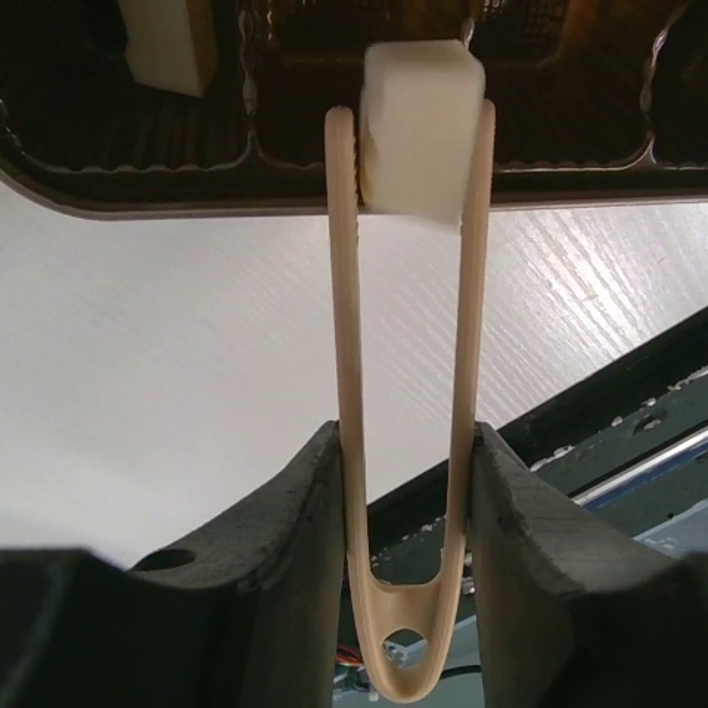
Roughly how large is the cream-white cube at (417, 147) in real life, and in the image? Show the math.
Physical size ≈ 2.6 cm
Endpoints: (411, 214), (427, 42)
Size in pixels = √((427 - 411)² + (214 - 42)²) = 173 px
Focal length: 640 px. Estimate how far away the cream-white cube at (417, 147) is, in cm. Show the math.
Distance from the camera = focal length · physical size / size in pixels = 640 · 2.6 / 173 = 9.6 cm
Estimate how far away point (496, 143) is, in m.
0.138
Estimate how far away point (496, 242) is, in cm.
21.6
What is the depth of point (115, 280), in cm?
19.7
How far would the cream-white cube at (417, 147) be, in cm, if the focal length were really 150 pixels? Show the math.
Distance from the camera = focal length · physical size / size in pixels = 150 · 2.6 / 173 = 2.3 cm
